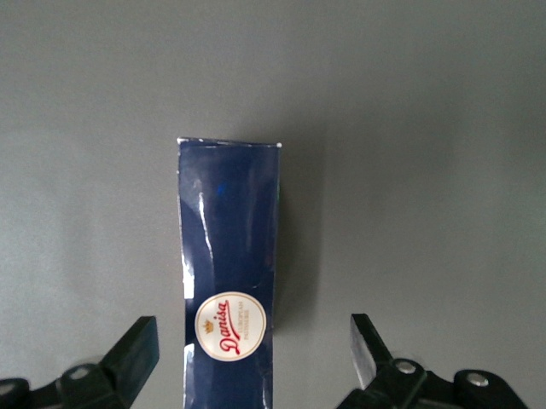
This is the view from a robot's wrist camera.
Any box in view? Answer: Yes.
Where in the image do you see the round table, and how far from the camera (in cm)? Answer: Not in the image.
